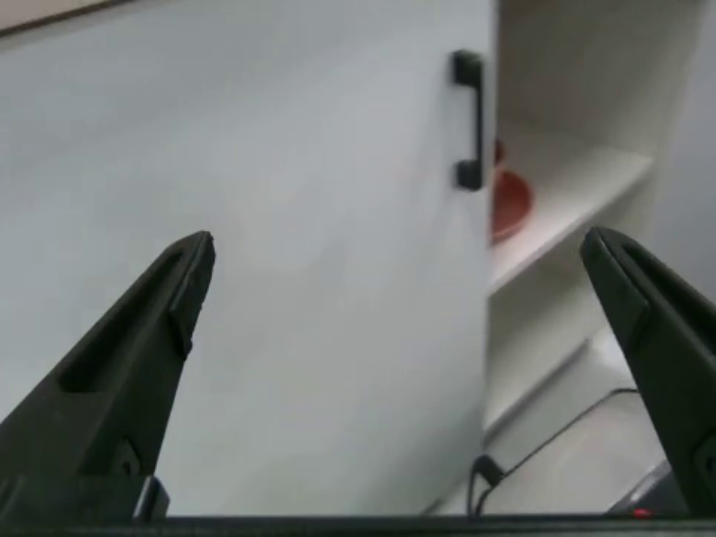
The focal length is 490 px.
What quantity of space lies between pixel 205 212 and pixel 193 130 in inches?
1.60

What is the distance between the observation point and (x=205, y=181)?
236 mm

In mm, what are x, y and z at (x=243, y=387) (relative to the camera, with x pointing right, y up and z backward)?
(-73, -76, -313)

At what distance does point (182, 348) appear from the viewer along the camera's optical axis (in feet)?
0.350

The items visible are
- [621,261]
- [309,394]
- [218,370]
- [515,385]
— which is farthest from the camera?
[515,385]

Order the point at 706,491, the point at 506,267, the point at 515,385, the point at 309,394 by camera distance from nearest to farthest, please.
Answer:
the point at 706,491 < the point at 309,394 < the point at 506,267 < the point at 515,385

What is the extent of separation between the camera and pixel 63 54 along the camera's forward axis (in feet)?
0.589

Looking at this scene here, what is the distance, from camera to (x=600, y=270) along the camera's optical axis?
0.120 m

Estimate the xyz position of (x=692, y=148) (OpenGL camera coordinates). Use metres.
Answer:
(0.436, 0.156, -0.627)

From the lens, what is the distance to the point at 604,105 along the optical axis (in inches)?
26.93

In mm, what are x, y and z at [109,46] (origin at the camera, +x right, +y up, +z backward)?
(-94, 84, -187)

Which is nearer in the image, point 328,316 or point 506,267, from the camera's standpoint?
point 328,316

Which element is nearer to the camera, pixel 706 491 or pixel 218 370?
pixel 706 491

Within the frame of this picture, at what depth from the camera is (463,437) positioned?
59.5cm

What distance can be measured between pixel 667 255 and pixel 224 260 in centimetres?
71.5

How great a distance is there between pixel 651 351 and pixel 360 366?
296mm

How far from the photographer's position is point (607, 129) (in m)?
0.699

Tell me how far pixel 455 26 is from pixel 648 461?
0.525 m

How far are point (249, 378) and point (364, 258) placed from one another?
0.108m

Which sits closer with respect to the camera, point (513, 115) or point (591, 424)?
point (591, 424)

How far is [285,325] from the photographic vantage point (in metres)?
0.312

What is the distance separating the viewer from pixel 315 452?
395mm

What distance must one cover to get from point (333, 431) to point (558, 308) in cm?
57.8
